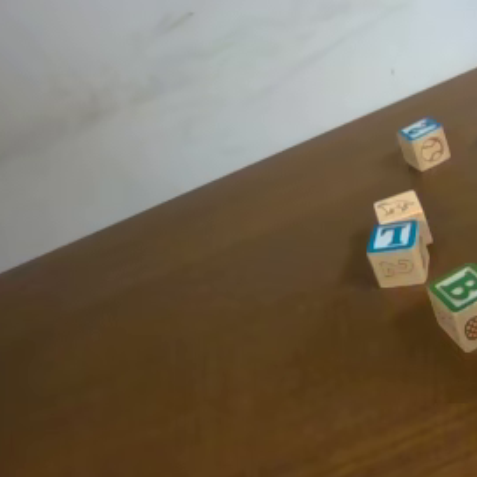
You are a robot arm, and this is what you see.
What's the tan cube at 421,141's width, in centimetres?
3.6 centimetres.

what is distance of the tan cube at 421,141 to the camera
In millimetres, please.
472 millimetres.

